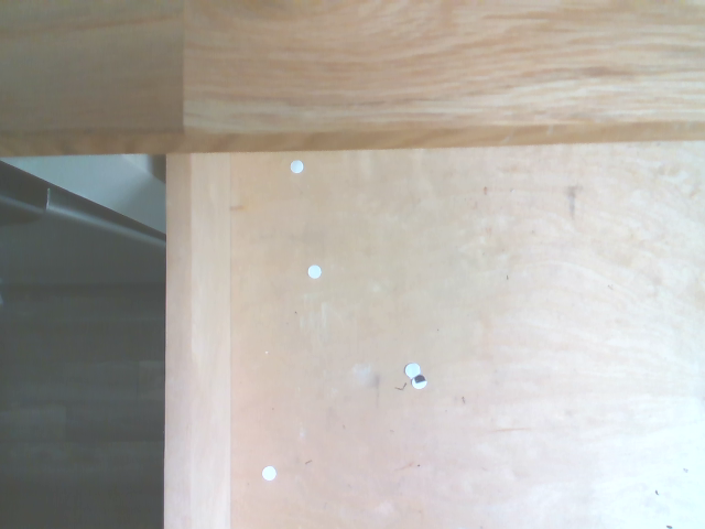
Input: Tell me the distance from the camera to the point at (665,303). I need it in cm. Roughly is fine. Format: JSON
Output: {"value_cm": 39}
Input: How far away from the viewer does the point at (296,271) sit? I need it in cm. Roughly is fine. Format: JSON
Output: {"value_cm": 39}
Input: Has the point at (571,420) got more than 18 cm of space between it and the camera? Format: JSON
Output: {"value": true}
Input: In three-dimensional space, how far apart are the point at (665,303) and the point at (263,317)? I need it in cm. Roughly is fine. Format: JSON
Output: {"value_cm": 23}
Input: Estimate how far from the lens the point at (263,317) is. I need it in cm. Roughly is fine. Format: JSON
Output: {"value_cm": 39}
Input: Say how far the point at (639,309) is from the point at (368,509). I need it in cm. Roughly is fine. Format: JSON
Output: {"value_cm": 19}
Input: i need the depth for the point at (390,190)
I need it in cm. Roughly is fine. Format: JSON
Output: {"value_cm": 39}
Input: How far does the camera sit from the point at (639,309)? I need it in cm. Roughly is fine. Format: JSON
Output: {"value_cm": 39}
